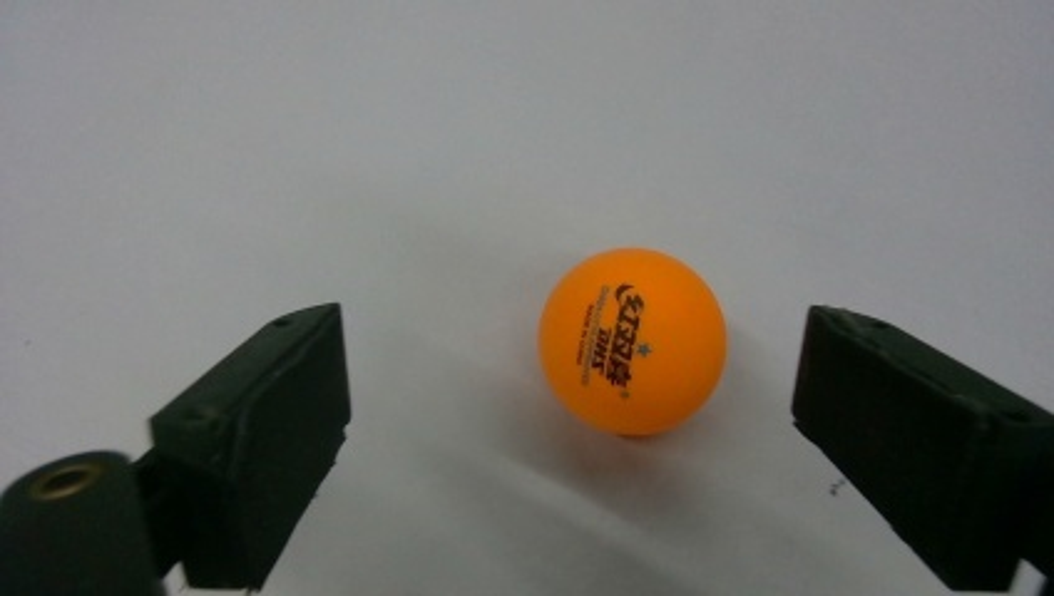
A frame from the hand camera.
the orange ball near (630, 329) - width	4 cm
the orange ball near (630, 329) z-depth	10 cm
